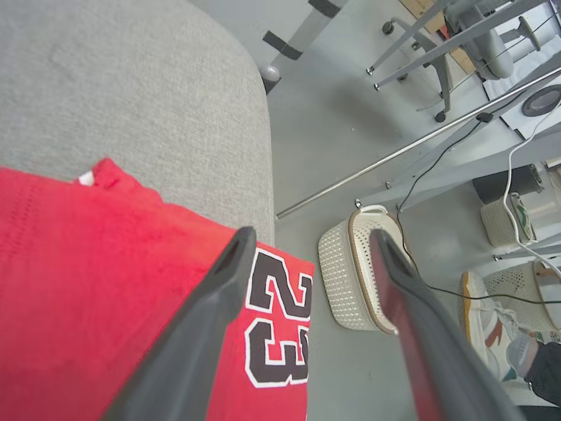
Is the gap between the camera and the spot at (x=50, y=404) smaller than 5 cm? no
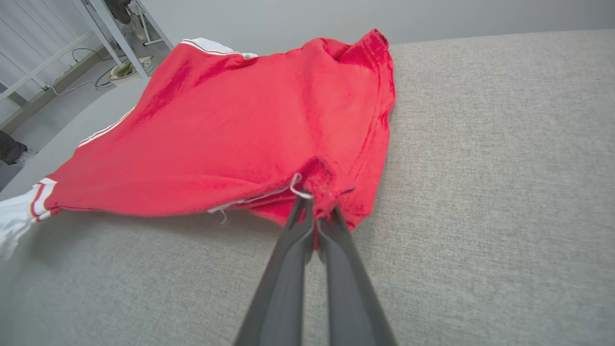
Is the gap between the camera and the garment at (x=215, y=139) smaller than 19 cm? no
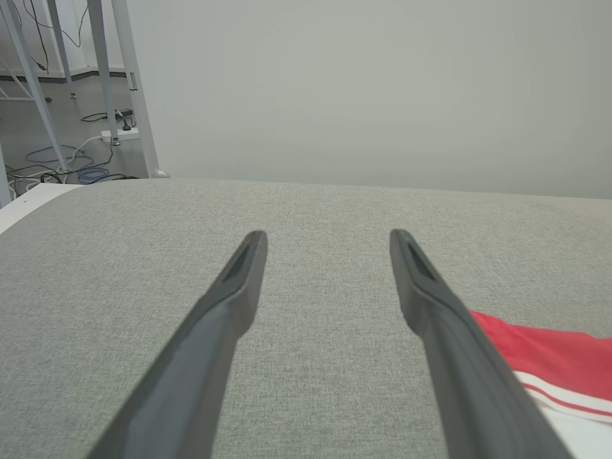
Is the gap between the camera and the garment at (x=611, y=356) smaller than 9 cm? no
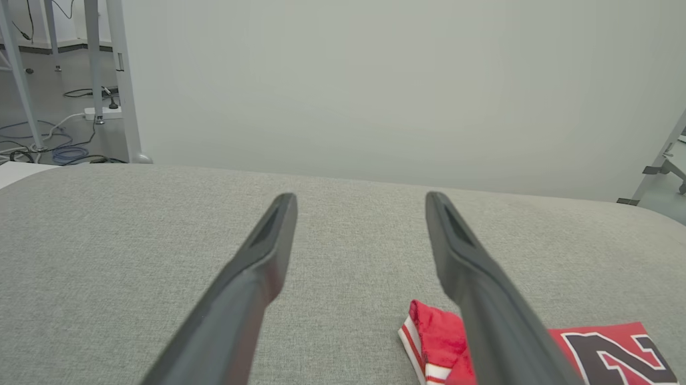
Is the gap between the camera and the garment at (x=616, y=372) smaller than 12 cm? no
